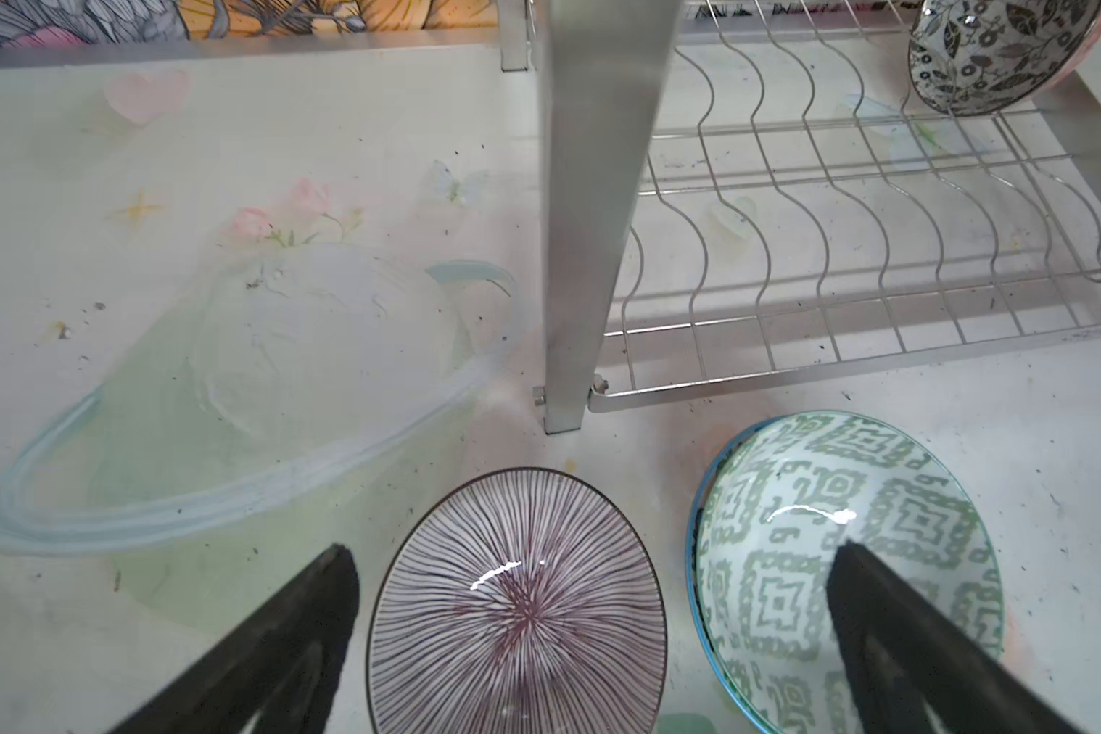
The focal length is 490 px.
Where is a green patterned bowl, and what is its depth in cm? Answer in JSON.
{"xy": [819, 479], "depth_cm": 24.6}
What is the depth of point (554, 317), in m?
0.147
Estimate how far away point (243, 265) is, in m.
0.299
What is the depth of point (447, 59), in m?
0.383
